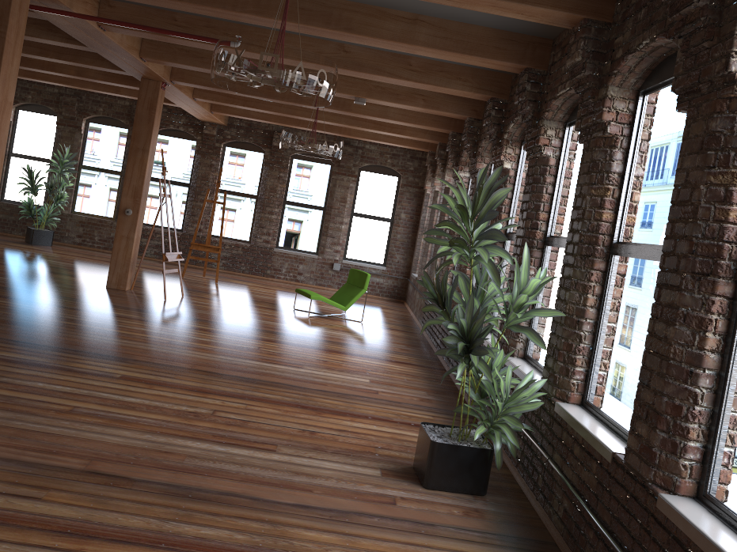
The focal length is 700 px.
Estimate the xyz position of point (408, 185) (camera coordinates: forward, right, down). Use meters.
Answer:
(15.03, 0.87, -1.96)

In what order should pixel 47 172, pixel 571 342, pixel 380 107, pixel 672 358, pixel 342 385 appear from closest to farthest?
pixel 672 358, pixel 571 342, pixel 342 385, pixel 380 107, pixel 47 172

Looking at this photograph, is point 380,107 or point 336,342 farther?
point 380,107

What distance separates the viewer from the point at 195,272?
14138mm

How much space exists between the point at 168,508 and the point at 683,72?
331 centimetres

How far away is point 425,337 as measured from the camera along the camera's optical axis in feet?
35.3

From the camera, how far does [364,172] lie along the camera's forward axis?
15.2 metres

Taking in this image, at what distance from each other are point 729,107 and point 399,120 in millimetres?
7483

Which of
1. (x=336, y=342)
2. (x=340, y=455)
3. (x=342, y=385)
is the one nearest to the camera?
(x=340, y=455)

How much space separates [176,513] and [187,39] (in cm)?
517

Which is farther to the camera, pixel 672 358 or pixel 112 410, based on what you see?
pixel 112 410

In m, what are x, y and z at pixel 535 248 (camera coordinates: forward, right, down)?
(5.83, 1.40, -0.23)

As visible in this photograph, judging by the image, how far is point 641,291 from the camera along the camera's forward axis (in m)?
3.84

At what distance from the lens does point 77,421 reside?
465 centimetres

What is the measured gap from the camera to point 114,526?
132 inches

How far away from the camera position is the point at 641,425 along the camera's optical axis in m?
3.23

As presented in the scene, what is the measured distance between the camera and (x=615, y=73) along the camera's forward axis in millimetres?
4194

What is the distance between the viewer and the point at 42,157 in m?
15.0

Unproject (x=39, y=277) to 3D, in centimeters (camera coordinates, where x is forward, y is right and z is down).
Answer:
(1011, -470, 2)

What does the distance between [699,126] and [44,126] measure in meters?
14.7

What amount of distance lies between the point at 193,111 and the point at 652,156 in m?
10.6

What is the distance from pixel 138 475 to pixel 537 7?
3.68 meters

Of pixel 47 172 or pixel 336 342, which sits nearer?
pixel 336 342
